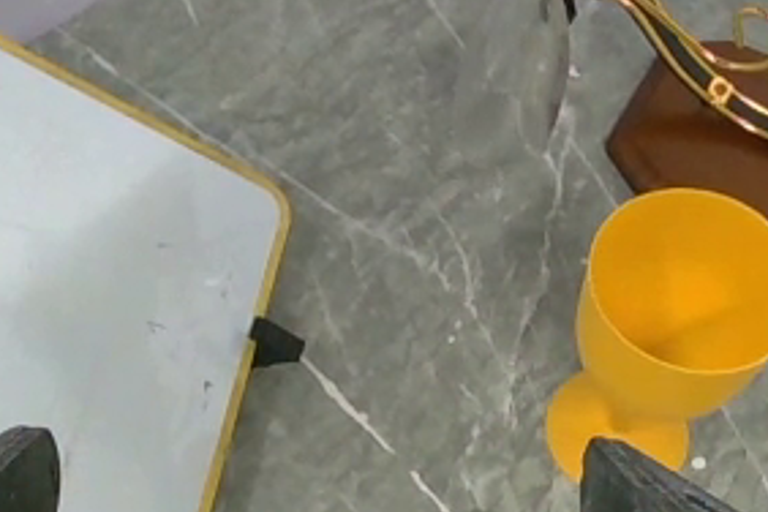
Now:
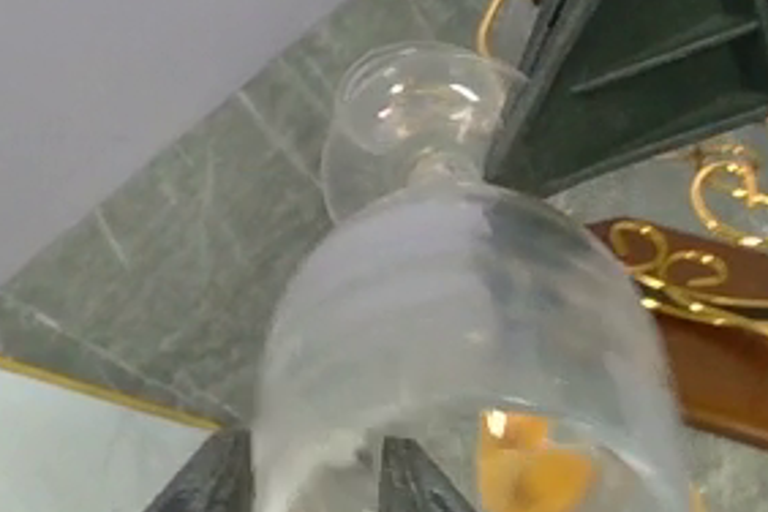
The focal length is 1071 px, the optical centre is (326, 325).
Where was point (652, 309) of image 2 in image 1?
[751, 132]
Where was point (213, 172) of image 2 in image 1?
out of view
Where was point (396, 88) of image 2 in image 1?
out of view
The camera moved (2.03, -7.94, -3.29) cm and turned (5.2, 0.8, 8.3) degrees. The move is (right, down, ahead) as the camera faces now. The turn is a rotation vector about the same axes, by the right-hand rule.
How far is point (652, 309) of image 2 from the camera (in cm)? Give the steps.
In image 1: (751, 132)
Lens distortion: small
Without the rotation = (751, 132) rotated by (-5.2, -0.8, -8.3) degrees = (703, 175)
Shift in y = 175 - 309 = -134 px
Pixels from centre = 175 - 325 = -150 px
Depth = (focal length * move down - pixels from centre * move ahead) / shift = (1071 * (-7.94) - (-150) * (-3.29)) / (-134) = (-8503.74 - 493.5) / (-134) = -8997.24 / (-134) = 67.1 cm
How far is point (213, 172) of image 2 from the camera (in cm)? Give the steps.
In image 1: out of view, so can't triangulate
Depth ~ 79.4 cm
